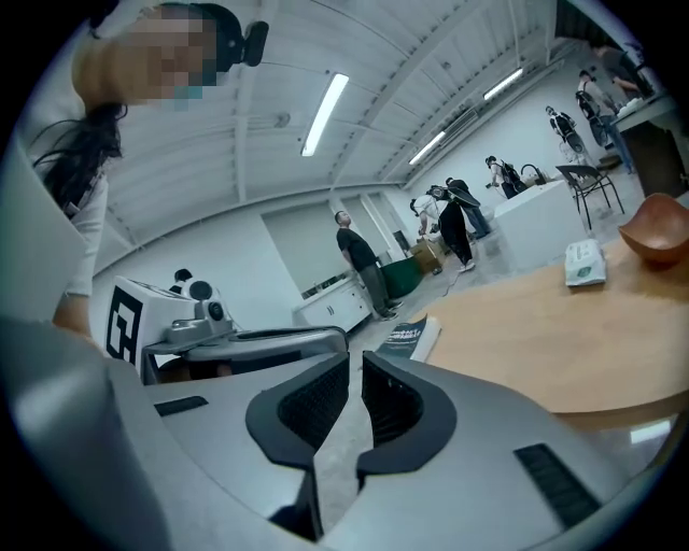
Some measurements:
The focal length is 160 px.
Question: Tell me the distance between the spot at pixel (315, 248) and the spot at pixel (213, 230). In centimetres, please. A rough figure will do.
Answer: 179

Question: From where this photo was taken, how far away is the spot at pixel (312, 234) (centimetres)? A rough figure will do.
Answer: 310

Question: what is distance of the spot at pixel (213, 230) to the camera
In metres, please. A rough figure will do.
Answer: 2.05

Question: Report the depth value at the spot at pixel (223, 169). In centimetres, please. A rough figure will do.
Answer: 167

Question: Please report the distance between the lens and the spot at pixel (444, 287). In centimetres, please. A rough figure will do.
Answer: 209

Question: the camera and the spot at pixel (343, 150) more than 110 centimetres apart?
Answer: Yep.

